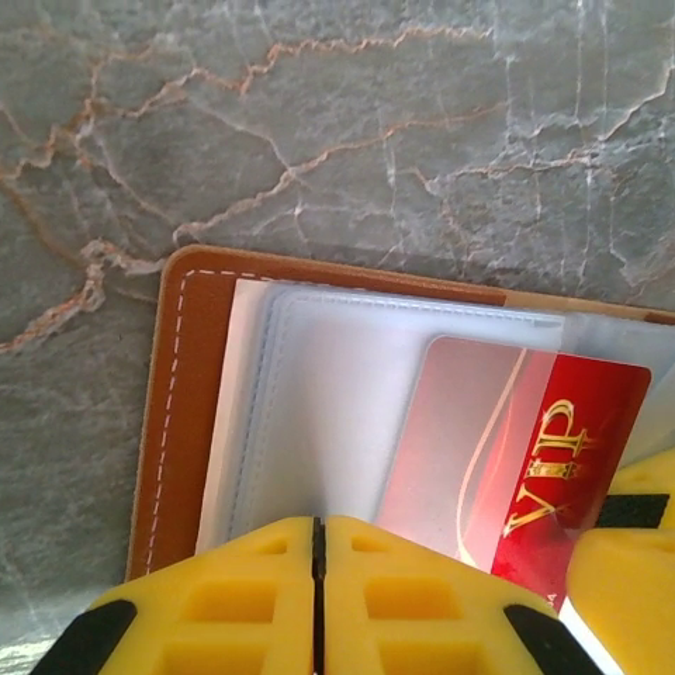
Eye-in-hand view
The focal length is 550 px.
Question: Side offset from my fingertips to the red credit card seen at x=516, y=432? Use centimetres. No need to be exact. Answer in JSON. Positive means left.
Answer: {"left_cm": -4}

